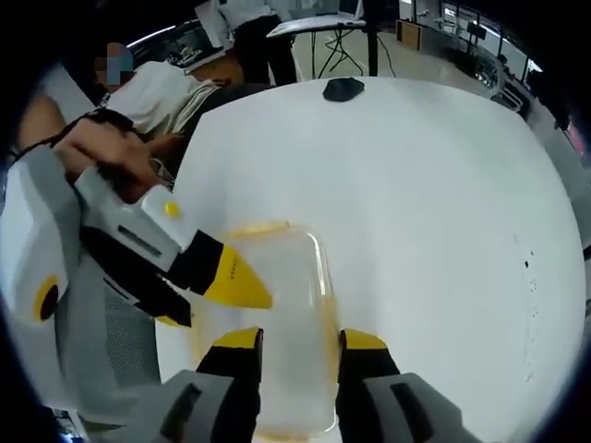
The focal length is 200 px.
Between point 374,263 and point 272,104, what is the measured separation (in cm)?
36.4

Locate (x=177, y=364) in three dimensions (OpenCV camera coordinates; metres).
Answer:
(-0.168, 0.184, 0.191)

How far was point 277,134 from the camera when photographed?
0.298 meters

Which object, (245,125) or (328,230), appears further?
(245,125)

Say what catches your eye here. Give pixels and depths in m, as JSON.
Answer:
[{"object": "container", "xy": [282, 305], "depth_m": 0.199}, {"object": "person", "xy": [166, 92], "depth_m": 0.489}]

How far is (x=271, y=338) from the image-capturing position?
18.7cm

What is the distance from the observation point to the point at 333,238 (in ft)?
0.704

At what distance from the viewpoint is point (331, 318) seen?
0.603ft

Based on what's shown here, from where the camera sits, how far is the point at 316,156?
26.2cm

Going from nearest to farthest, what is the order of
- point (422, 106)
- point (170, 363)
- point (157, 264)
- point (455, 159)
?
1. point (157, 264)
2. point (170, 363)
3. point (455, 159)
4. point (422, 106)

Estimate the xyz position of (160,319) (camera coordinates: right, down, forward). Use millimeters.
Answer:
(-113, 71, 120)

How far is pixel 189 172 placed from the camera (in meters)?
0.316

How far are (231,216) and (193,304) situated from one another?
5.14 inches

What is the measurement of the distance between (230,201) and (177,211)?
0.196m

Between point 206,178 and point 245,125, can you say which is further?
point 245,125

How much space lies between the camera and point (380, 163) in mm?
238

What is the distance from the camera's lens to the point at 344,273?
0.198 m

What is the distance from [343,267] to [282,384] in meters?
0.148
